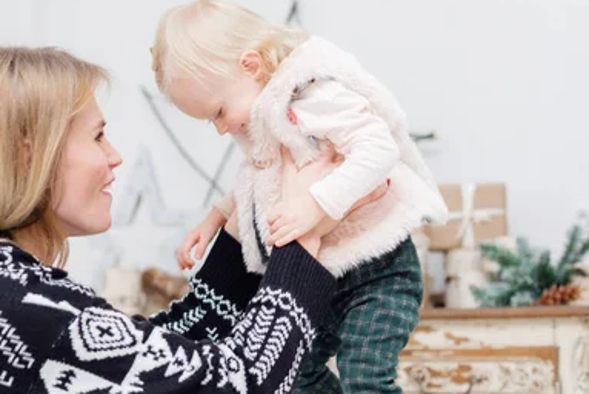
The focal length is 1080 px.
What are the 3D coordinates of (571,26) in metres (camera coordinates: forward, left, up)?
(3.36, -0.85, 0.52)

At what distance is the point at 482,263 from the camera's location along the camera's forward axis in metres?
3.12

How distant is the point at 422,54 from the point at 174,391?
7.93 feet

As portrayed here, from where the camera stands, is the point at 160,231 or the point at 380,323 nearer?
the point at 380,323

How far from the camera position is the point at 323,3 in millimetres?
3657

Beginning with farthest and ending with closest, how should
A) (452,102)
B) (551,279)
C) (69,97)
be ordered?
1. (452,102)
2. (551,279)
3. (69,97)

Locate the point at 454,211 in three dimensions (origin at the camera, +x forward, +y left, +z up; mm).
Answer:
(3196, -469, -43)

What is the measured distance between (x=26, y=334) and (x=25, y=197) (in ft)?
0.67

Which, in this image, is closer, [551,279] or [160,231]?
[551,279]

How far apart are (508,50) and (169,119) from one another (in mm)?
1202

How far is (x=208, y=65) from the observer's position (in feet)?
5.33

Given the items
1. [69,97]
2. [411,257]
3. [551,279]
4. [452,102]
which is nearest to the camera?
[69,97]

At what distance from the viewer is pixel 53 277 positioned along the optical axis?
1317 millimetres

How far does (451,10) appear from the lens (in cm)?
350

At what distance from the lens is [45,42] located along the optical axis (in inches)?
158

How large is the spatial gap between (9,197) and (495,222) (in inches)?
81.2

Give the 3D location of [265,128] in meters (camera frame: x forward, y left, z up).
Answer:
(1.61, 0.04, 0.10)

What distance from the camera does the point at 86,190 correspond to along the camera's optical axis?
142 centimetres

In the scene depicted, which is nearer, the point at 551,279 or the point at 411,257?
the point at 411,257

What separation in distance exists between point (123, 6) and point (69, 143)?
2.67 meters

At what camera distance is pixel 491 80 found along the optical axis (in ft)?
11.2

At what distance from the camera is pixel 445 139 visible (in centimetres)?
342

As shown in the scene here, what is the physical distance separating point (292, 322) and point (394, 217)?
0.33 meters
